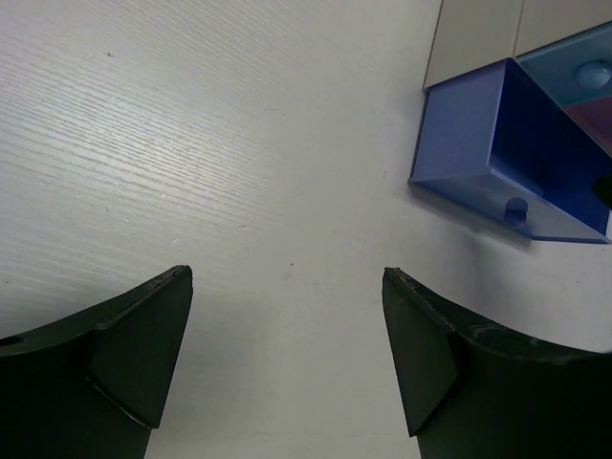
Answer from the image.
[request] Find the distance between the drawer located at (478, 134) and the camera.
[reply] Around 27.8 cm.
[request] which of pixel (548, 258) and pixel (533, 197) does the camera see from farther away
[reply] Pixel (548, 258).
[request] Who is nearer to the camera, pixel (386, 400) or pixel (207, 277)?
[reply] Pixel (207, 277).
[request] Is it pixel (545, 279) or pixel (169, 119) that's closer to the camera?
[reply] Pixel (169, 119).
